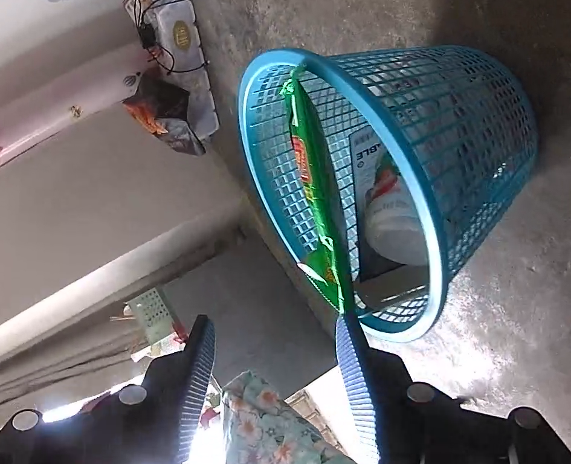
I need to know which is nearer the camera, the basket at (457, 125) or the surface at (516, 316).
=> the basket at (457, 125)
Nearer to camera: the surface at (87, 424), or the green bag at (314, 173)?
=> the surface at (87, 424)
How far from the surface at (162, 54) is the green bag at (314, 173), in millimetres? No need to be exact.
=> approximately 931 millimeters
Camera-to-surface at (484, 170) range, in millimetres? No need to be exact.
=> approximately 221 millimeters
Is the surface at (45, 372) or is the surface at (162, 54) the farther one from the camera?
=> the surface at (45, 372)
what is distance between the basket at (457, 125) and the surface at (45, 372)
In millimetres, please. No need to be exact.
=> approximately 1703 millimeters
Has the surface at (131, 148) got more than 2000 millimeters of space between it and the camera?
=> no
